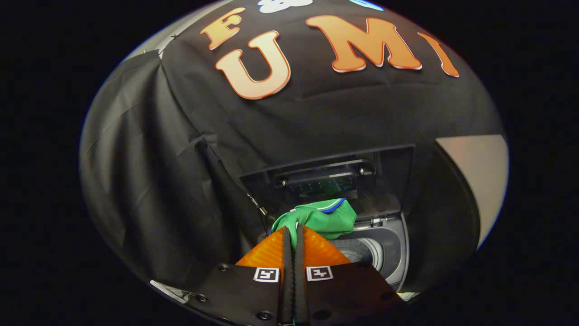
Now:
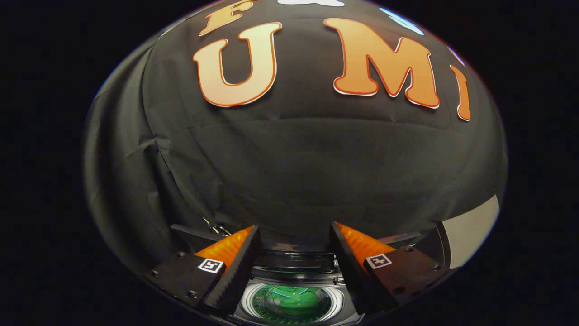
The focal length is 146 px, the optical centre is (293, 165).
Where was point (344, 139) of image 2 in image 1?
[354, 104]
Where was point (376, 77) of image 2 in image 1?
[360, 55]
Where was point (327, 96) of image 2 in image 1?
[331, 76]
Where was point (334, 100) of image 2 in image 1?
[337, 78]
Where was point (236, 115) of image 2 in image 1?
[268, 102]
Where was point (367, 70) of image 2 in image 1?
[352, 51]
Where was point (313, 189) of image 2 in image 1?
[343, 150]
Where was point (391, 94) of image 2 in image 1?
[378, 64]
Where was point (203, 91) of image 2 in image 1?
[236, 91]
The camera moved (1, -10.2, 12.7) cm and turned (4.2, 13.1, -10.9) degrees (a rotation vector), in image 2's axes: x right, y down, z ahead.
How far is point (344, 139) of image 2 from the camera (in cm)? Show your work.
Same point in image 1: (354, 104)
Lens distortion: too large to triangulate
Depth: about 40.6 cm
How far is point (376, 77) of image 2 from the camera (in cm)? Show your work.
Same point in image 1: (360, 55)
Lens distortion: too large to triangulate
Depth: about 26.8 cm
